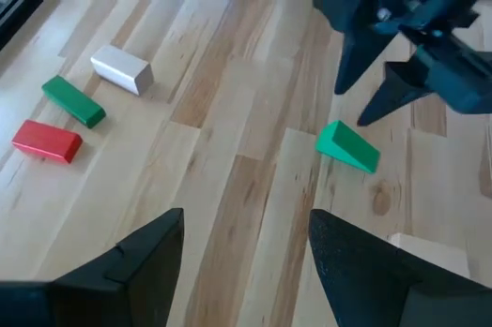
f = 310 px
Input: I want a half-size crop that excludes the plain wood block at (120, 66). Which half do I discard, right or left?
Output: Left.
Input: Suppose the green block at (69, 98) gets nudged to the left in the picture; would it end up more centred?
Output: No.
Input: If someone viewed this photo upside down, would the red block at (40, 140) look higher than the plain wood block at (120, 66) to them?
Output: Yes.
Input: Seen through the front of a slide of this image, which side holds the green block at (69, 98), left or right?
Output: Left.
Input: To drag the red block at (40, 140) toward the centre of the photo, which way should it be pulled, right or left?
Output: Right.
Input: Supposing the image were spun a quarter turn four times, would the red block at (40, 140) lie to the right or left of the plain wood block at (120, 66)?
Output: Left.
